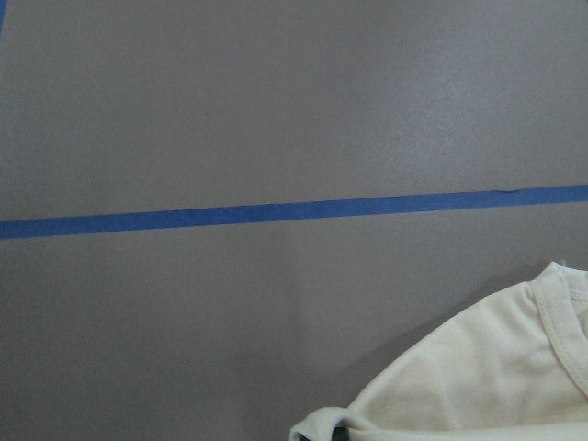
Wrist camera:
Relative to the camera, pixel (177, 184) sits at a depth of 24 centimetres.
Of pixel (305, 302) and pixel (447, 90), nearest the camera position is pixel (305, 302).
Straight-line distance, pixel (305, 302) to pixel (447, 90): 16 centimetres.
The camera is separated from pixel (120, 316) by 22 centimetres.
